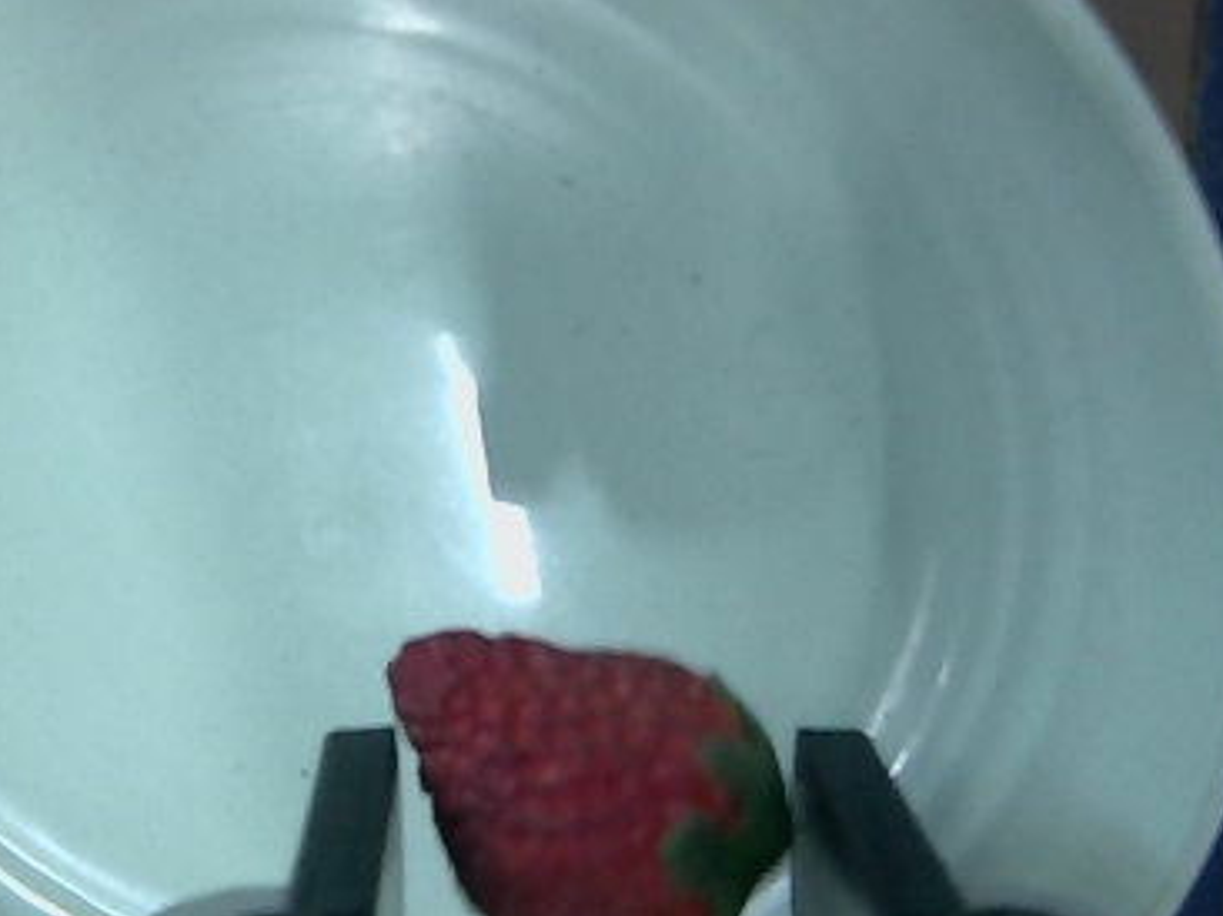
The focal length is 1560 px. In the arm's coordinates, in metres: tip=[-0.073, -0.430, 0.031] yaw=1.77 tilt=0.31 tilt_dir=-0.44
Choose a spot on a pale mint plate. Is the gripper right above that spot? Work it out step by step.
Pale mint plate: at (152, 182)
Going straight down, the gripper lands at: (600, 821)
Gap right in the image ≈ -0.053 m
Gap up in the image ≈ 0.057 m
Image right, in the arm's axes = (cos(yaw), sin(yaw)) = (cos(1.77), sin(1.77)) = (-0.198, 0.980)
Image up, in the arm's axes = (-sin(yaw), cos(yaw)) = (-0.980, -0.198)
Move = gap right × image right + gap up × image up = -0.053 × (-0.198, 0.980) + 0.057 × (-0.980, -0.198) = (-0.045, -0.063) m
Goal = tip + move = (-0.073, -0.430) + (-0.045, -0.063) = (-0.118, -0.493) m
Length of the move = √((-0.045)² + (-0.063)²) = 0.077 m
Lined up (within 0.02 m)? 0.077 ≥ 0.02, so no
